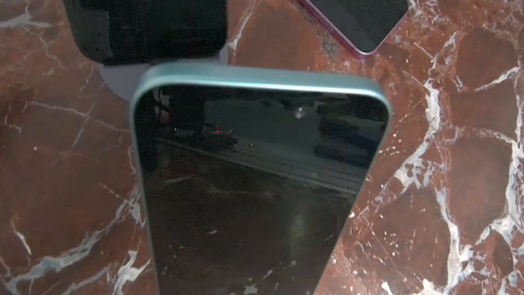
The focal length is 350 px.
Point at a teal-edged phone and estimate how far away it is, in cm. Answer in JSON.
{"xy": [258, 144], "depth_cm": 9.9}
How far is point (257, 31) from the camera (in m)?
0.259
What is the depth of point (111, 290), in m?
0.192
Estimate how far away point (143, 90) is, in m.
0.082
